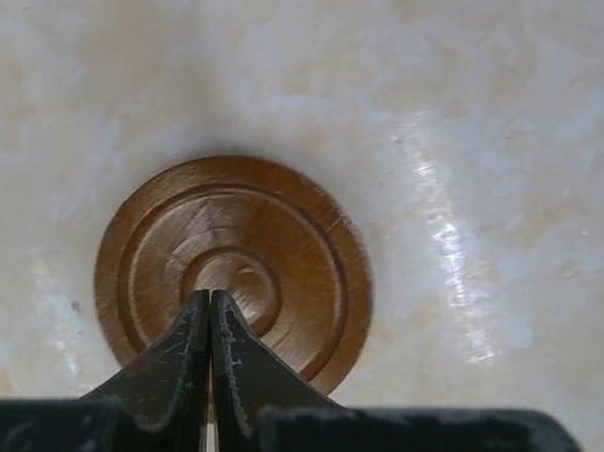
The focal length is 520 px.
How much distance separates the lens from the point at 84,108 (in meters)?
0.197

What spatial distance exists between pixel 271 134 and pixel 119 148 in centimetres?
6.1

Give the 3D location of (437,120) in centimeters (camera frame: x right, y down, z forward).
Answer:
(4.9, -3.9, 20.0)

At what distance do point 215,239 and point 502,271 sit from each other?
4.34 inches

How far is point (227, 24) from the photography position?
0.631 ft

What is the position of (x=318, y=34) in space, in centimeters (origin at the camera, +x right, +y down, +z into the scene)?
(0.5, -7.0, 19.3)

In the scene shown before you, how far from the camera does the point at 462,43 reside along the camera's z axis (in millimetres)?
195

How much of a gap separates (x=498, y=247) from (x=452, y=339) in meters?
0.040

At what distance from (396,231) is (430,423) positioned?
0.575 ft

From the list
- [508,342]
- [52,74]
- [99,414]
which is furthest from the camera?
[508,342]

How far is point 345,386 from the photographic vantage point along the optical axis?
0.718 ft

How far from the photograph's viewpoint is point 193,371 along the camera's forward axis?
86mm

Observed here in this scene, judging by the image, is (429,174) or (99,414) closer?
(99,414)

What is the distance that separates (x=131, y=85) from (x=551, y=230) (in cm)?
16.8

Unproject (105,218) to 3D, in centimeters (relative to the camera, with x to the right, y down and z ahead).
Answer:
(-8.1, -0.3, 20.5)

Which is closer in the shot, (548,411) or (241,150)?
(241,150)

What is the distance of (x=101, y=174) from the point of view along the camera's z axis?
0.662ft

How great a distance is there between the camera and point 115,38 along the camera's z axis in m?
0.192

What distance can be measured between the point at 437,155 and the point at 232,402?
151 millimetres

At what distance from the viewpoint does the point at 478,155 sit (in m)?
0.202

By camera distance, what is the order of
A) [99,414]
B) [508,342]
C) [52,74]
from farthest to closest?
[508,342]
[52,74]
[99,414]

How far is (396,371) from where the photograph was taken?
21.7 cm
